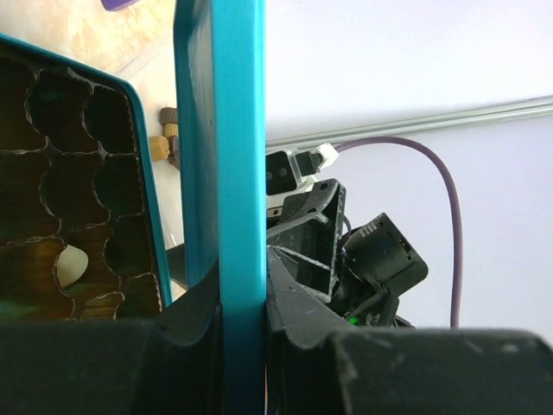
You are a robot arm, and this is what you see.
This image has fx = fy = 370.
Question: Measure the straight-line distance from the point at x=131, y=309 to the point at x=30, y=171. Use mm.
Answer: The distance of the point at x=131, y=309 from the point at x=30, y=171 is about 115 mm.

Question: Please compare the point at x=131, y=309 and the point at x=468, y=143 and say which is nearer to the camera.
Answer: In the comparison between the point at x=131, y=309 and the point at x=468, y=143, the closer to the camera is the point at x=131, y=309.

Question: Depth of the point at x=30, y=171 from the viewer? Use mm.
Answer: Measured from the camera, the point at x=30, y=171 is 186 mm away.

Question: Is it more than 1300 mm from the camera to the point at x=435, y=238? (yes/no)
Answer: no

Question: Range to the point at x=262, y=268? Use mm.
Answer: The image puts the point at x=262, y=268 at a depth of 90 mm.

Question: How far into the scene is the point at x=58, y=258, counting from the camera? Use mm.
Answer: The image puts the point at x=58, y=258 at a depth of 202 mm.

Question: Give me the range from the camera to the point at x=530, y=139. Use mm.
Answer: The camera is separated from the point at x=530, y=139 by 907 mm.

